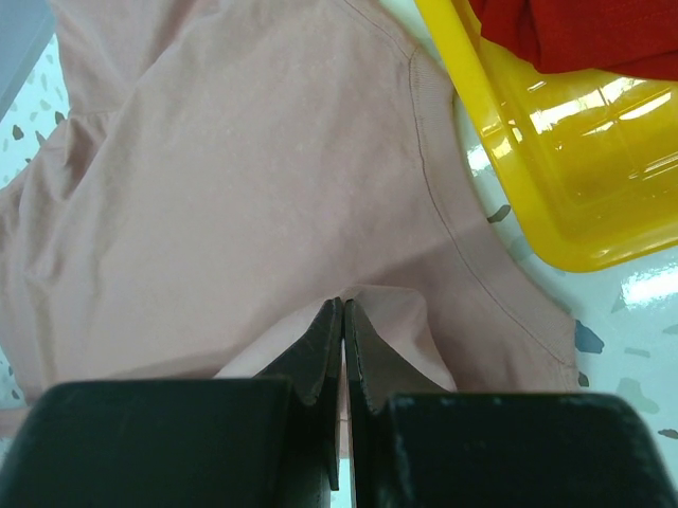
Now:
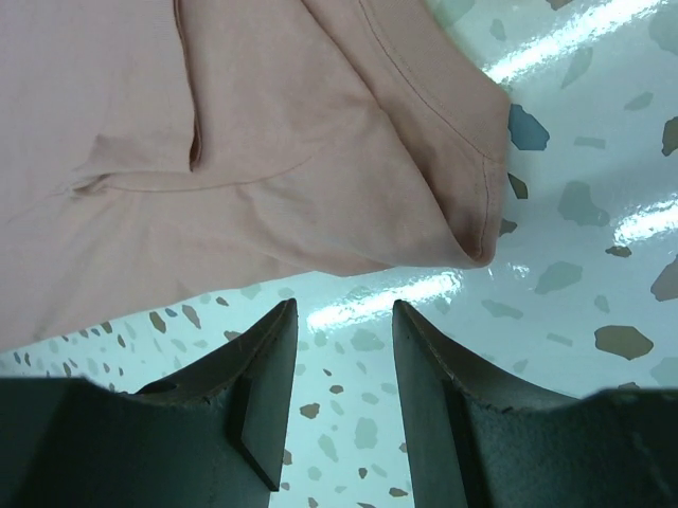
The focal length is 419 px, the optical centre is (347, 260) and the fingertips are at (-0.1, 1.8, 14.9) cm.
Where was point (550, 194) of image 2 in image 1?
[607, 385]
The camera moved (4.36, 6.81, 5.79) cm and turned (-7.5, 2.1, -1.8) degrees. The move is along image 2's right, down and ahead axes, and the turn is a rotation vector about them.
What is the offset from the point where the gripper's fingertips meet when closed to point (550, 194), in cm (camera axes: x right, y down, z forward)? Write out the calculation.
Same point in image 1: (607, 385)
Lens distortion: small
With the camera's turn undone = (607, 385) rotated by (7.5, -2.1, 1.8) degrees = (576, 333)
Parallax in y = 333 − 194 = 139 px
Pixels from centre = 333 − 260 = 73 px
Depth = (focal length × move down − pixels from centre × move ahead) / parallax = (419 × 6.81 − 73 × 5.79) / 139 = (2853.39 − 422.67) / 139 = 2430.72 / 139 = 17.5 cm
Right of the camera = (x − centre x) × depth / focal length = (550 − 347) × 17.5 / 419 = 8.5 cm
Down from the camera = (y − centre y) × depth / focal length = (194 − 260) × 17.5 / 419 = -2.8 cm
Offset = (right, down, depth) − fingertips = (8.5, -2.8, 17.5) − (-0.1, 1.8, 14.9) = (8.6, -4.6, 2.6) cm
Between the fingers? no
